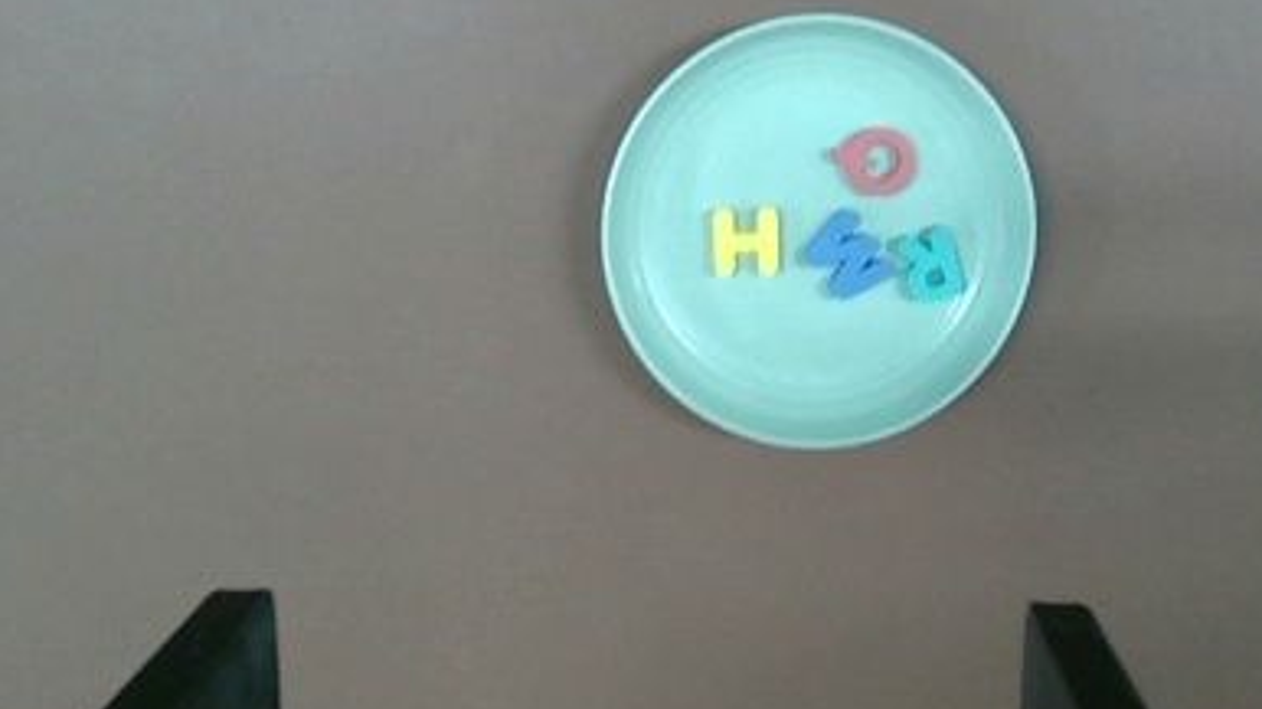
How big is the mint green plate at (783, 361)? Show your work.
True size ~ 19.9 cm
Opposite edges: (818, 14), (818, 445)
Size in pixels = 445 - 14 = 431 px
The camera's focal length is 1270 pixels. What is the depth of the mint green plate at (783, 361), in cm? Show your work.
Depth = focal length * true size / size in pixels = 1270 * 19.9 / 431 = 58.6 cm
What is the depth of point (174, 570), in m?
0.60
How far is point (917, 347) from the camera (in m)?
0.61
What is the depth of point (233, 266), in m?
0.59
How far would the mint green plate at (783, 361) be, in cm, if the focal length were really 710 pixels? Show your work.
Depth = focal length * true size / size in pixels = 710 * 19.9 / 431 = 32.8 cm
